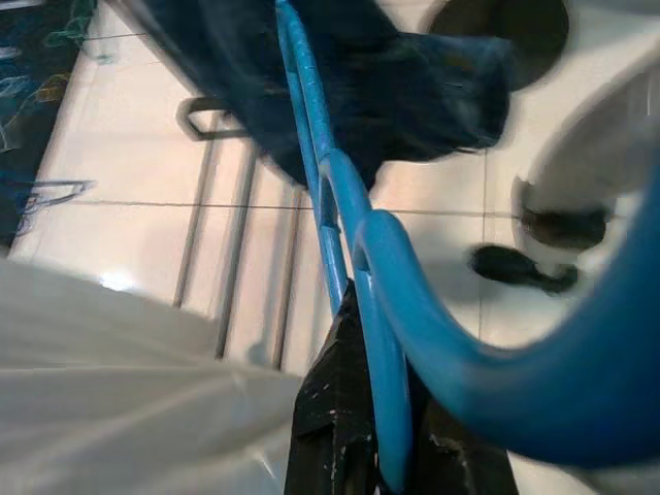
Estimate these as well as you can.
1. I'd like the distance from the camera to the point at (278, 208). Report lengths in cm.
The camera is 88.1 centimeters from the point at (278, 208).
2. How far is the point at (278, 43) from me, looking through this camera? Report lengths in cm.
20.1 centimeters.
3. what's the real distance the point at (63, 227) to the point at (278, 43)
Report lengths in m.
The distance is about 1.030 meters.
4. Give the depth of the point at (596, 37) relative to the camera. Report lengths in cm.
That's 83.5 centimeters.
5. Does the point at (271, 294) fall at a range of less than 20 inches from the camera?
no
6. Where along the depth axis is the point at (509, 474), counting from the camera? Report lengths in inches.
Its depth is about 2.6 inches.
